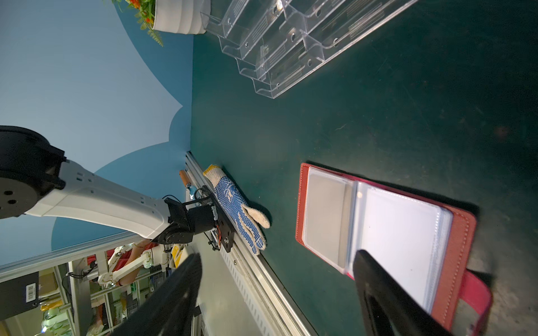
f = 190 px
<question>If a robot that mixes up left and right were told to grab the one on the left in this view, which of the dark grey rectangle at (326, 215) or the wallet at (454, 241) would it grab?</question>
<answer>the wallet</answer>
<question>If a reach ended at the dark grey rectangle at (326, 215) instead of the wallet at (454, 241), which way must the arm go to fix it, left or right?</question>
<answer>right</answer>
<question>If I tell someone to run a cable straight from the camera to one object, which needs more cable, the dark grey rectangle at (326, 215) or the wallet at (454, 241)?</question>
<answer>the dark grey rectangle</answer>
